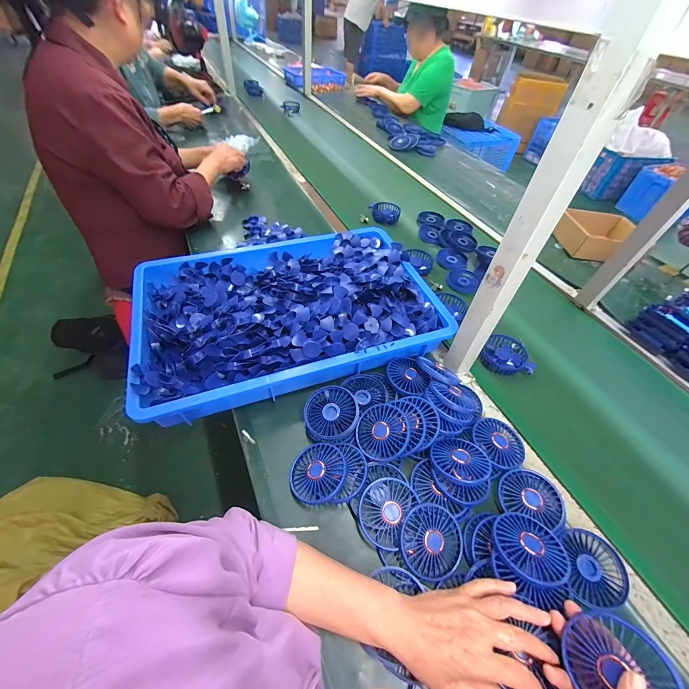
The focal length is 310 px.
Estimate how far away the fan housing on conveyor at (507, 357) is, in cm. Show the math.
Edge pixels: (479, 356), (529, 356)
Actual size ≈ 10.4 cm
Size in the image = 529 - 479 = 50 px
Depth = focal length · actual size / size in the image = 310 · 10.4 / 50 = 64.5 cm
